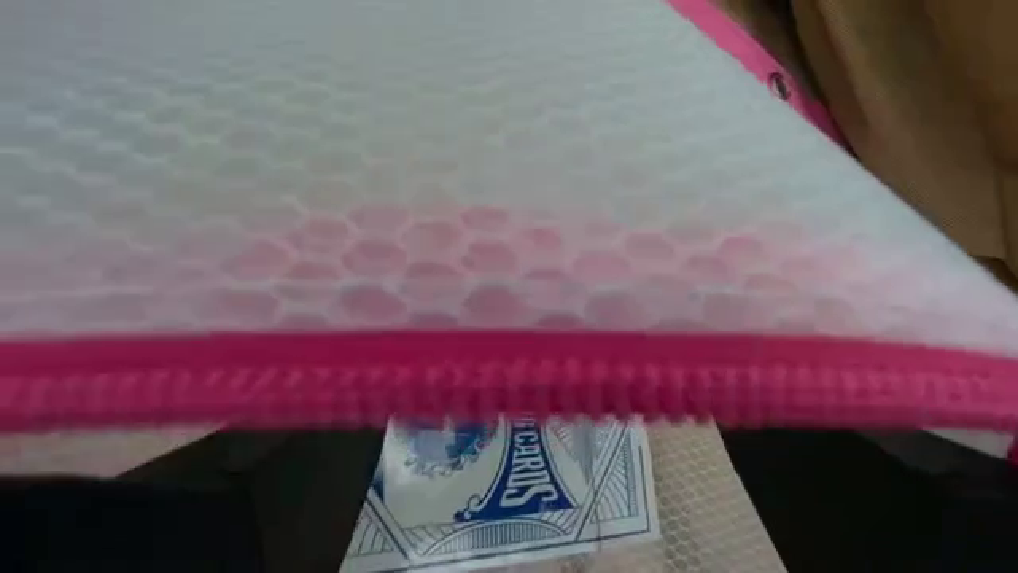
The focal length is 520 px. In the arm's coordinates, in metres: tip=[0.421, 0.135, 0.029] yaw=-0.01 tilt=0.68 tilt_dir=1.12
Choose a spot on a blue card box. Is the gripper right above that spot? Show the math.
Blue card box: at (509, 484)
Going straight down, the gripper lands at: (491, 383)
Error right in the picture ≈ 0.005 m
Error up in the picture ≈ -0.029 m
Picture right, in the arm's axes = (cos(yaw), sin(yaw)) = (cos(-0.01), sin(-0.01)) = (1.000, -0.010)
Picture up, in the arm's axes = (-sin(yaw), cos(yaw)) = (0.010, 1.000)
Move = error right · picture right + error up · picture up = 0.005 · (1.000, -0.010) + (-0.029) · (0.010, 1.000) = (0.005, -0.029) m
Goal = tip + move = (0.421, 0.135) + (0.005, -0.029) = (0.426, 0.106) m
Length of the move = √(0.005² + (-0.029)²) = 0.029 m
Lined up (within 0.02 m)? 0.029 ≥ 0.02, so no
